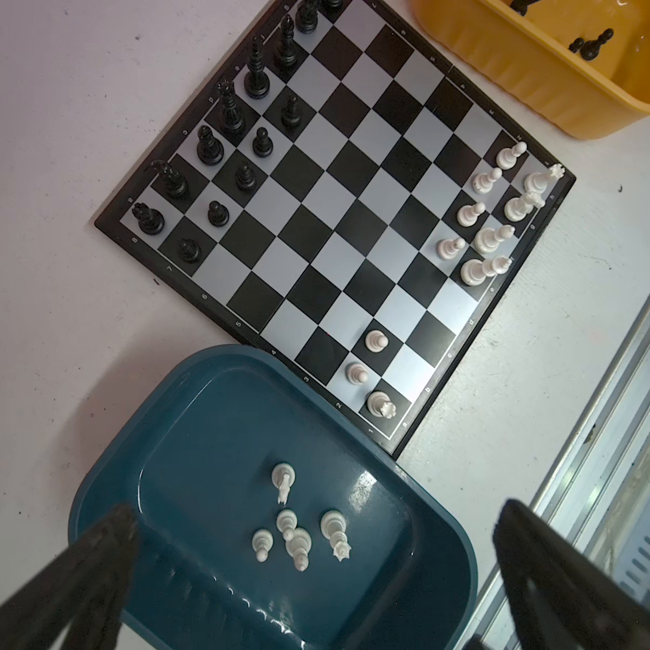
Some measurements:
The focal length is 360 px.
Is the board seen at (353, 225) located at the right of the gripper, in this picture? Yes.
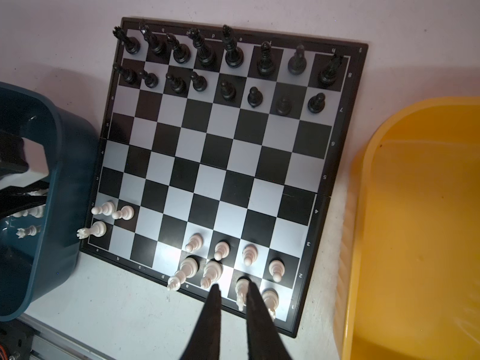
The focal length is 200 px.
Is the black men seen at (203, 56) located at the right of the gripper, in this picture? No.
